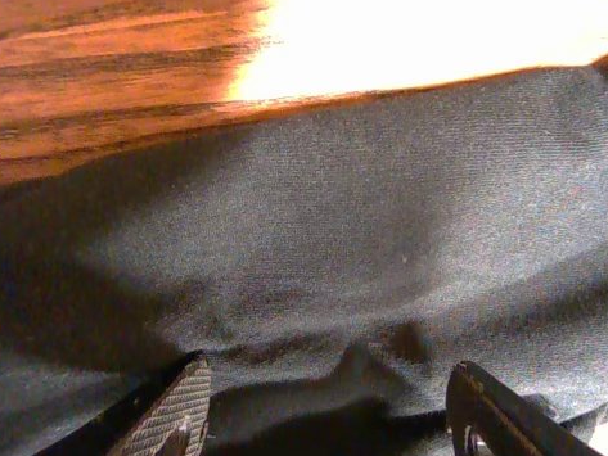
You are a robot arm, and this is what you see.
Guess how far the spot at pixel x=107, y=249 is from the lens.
8.9cm

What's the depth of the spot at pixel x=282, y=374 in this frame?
11.8cm

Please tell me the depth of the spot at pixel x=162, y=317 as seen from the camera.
9.7cm

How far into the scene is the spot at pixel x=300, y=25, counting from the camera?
7.9cm

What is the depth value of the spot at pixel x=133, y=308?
9.5cm

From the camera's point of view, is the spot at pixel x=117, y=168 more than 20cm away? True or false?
False

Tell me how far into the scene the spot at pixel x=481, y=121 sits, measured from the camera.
9.1cm

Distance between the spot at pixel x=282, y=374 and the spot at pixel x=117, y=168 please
7.0cm

